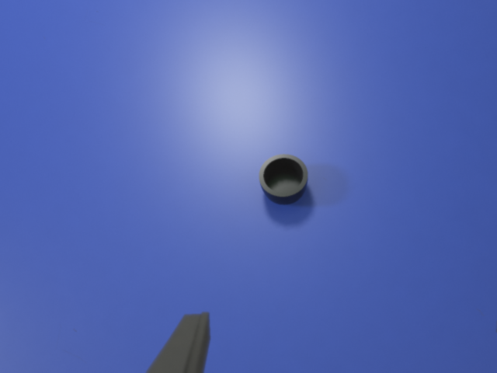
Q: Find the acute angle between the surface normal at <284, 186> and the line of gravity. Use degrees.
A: 0
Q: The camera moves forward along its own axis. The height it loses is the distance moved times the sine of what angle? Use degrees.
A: 60
